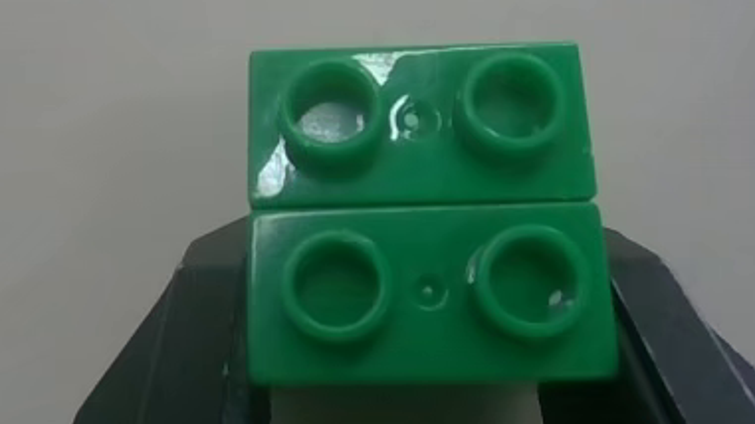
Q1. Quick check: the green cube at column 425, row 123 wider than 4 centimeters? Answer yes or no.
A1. no

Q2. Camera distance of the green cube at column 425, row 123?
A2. 8.0 centimeters

